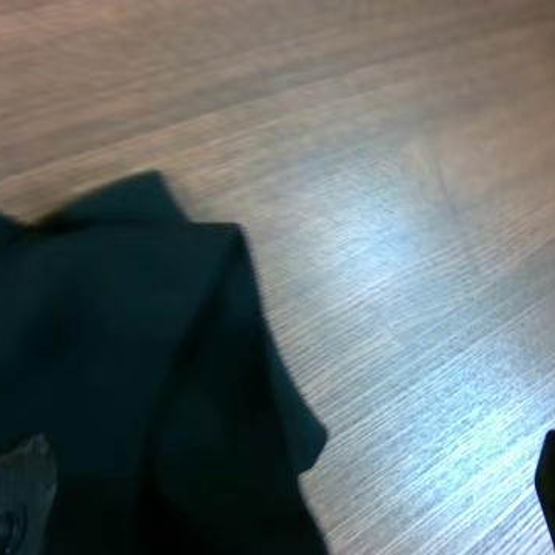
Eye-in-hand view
Can you see if the black garment at (x=71, y=329) is left of the fingertips? Answer yes or no.
yes
